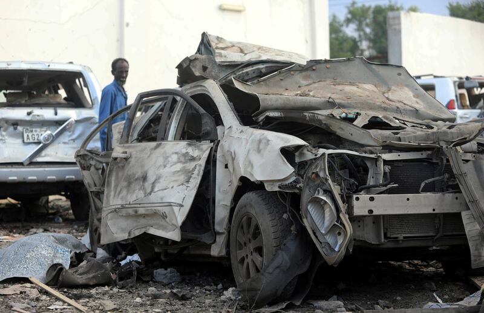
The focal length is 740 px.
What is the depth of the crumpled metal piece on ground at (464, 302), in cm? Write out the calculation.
Endpoints: (423, 308), (481, 295)
True size ≈ 37.6 cm
Apparent size = √((481 - 423)² + (308 - 295)²) = 59 px
Depth = focal length × true size / apparent size = 740 × 37.6 / 59 = 471.6 cm
